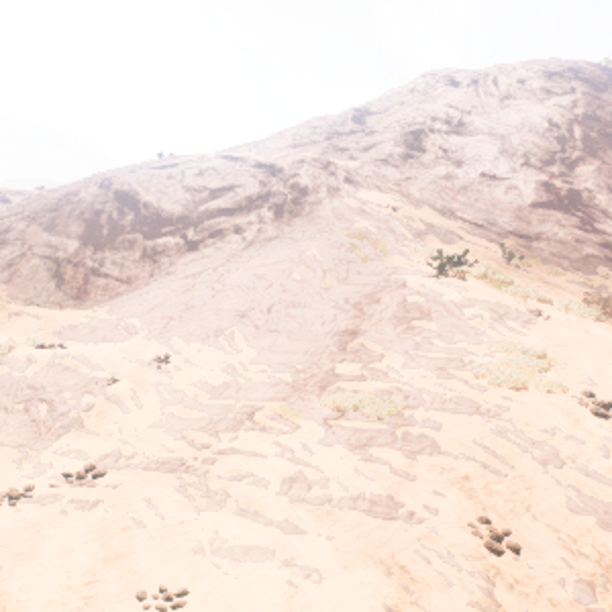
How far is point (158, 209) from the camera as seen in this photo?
2370 cm

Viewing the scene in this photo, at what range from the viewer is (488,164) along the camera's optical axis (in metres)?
30.8

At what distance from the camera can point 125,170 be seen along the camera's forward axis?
27.0 meters

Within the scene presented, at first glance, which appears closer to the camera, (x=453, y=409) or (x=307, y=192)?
(x=453, y=409)

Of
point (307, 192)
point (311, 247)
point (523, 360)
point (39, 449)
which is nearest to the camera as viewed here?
point (39, 449)

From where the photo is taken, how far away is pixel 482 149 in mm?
31545

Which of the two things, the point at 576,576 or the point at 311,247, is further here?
the point at 311,247

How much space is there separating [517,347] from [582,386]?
162cm

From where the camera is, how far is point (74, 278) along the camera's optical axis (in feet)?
73.6

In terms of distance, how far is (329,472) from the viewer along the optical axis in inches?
351

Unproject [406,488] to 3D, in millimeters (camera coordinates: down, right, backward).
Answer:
(2162, 1120, -8527)

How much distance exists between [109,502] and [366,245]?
12.5 meters

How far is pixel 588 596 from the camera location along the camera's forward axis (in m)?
7.16

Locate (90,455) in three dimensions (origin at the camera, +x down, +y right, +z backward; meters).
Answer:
(2.31, -3.38, -9.94)

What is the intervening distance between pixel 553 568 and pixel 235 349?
8.35m

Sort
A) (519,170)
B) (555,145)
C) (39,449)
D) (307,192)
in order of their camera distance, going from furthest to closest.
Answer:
(555,145) > (519,170) > (307,192) > (39,449)

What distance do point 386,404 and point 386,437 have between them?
0.90 m

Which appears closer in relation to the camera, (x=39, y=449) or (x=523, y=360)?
(x=39, y=449)

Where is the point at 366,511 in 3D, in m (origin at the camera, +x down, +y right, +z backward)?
(2.31, 0.60, -8.03)

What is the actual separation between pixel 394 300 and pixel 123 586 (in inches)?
411

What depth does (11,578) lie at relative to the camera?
6.39 m

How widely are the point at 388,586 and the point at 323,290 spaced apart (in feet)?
33.8

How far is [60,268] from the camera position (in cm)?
2268
